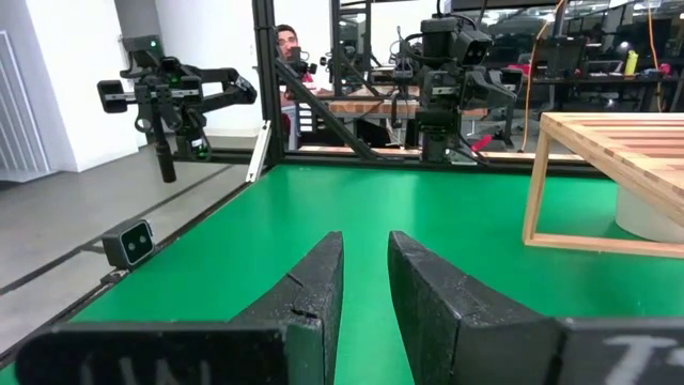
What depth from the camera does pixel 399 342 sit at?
0.303 metres

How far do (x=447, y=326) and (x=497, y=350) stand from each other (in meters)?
0.016

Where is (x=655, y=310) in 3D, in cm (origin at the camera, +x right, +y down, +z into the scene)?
(30.0, 11.1, 33.0)

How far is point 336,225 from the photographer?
0.519 metres

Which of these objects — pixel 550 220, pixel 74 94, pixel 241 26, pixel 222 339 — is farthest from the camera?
pixel 241 26

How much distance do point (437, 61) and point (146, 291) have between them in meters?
0.555

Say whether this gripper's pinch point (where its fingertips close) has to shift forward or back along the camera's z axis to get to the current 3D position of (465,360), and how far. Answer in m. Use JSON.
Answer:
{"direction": "back", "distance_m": 0.049}

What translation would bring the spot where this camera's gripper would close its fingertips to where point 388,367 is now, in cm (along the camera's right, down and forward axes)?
(2.7, 12.1, 17.1)

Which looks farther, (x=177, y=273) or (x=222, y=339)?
(x=177, y=273)

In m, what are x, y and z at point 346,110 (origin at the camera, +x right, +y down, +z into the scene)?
(0.027, -0.426, 1.788)

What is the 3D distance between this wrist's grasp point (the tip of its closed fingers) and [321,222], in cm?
41.8

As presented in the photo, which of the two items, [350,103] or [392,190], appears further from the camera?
[350,103]

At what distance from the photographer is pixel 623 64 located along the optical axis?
354.3 cm

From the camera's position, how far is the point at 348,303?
0.355 meters

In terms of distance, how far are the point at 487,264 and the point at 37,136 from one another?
13.460 ft

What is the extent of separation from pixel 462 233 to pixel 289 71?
1.658 feet

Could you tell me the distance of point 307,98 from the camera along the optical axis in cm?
76.1

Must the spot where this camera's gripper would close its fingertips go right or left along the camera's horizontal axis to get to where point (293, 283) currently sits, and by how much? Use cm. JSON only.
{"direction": "left", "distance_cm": 2.0}

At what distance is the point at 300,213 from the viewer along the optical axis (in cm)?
56.0

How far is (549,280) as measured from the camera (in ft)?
1.237

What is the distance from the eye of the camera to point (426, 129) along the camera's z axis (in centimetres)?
72.4

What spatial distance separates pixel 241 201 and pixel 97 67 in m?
3.733

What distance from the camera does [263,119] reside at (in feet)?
2.560

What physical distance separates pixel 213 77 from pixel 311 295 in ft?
3.577

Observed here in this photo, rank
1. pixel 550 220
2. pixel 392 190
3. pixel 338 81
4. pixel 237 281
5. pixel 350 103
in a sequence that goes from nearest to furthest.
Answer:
pixel 237 281, pixel 550 220, pixel 392 190, pixel 350 103, pixel 338 81

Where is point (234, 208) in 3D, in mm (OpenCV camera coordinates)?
(-181, 24, 590)

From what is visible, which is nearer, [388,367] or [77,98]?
[388,367]
